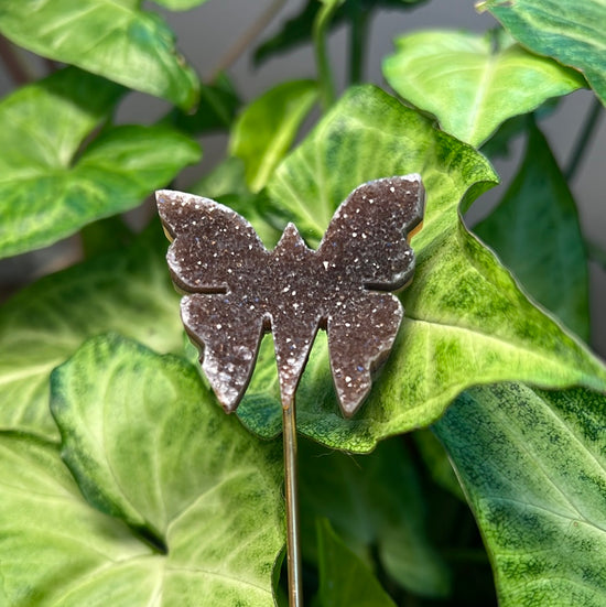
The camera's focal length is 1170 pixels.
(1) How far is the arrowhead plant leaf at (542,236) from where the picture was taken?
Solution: The depth is 29.3 cm.
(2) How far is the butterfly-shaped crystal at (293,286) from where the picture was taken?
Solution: The depth is 20.9 cm.
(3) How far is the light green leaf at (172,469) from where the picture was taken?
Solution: The depth is 23.8 cm.
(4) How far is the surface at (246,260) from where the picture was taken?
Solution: The depth is 21.1 cm.
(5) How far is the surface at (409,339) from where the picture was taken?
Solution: The depth is 21.1 cm.
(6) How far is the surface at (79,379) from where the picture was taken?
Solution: The depth is 24.5 cm.
